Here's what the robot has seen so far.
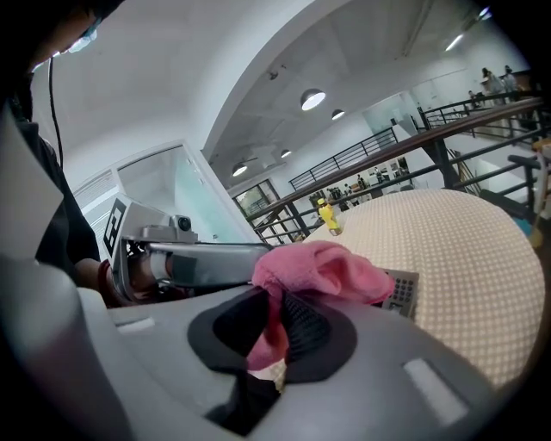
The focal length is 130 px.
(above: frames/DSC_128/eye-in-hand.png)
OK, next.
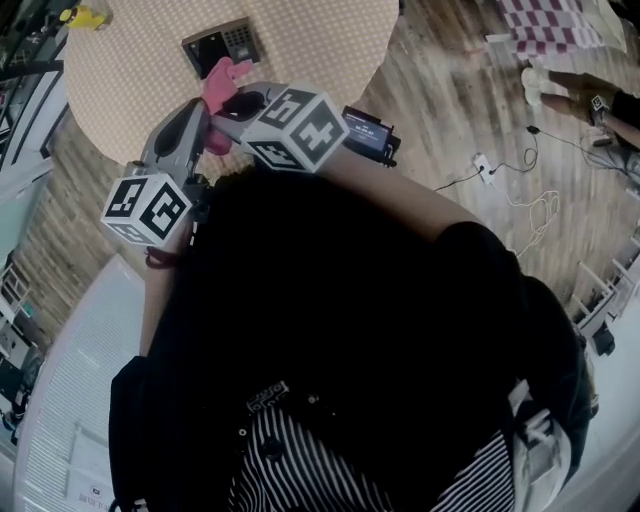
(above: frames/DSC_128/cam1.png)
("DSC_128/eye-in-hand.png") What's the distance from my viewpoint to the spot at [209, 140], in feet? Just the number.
5
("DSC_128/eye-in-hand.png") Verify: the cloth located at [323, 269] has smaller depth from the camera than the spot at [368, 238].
Yes
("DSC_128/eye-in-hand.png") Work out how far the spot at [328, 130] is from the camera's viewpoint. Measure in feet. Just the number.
19
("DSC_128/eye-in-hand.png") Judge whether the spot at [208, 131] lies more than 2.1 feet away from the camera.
Yes
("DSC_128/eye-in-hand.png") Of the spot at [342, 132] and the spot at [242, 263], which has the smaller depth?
spot at [242, 263]
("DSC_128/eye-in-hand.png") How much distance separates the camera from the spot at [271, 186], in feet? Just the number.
25
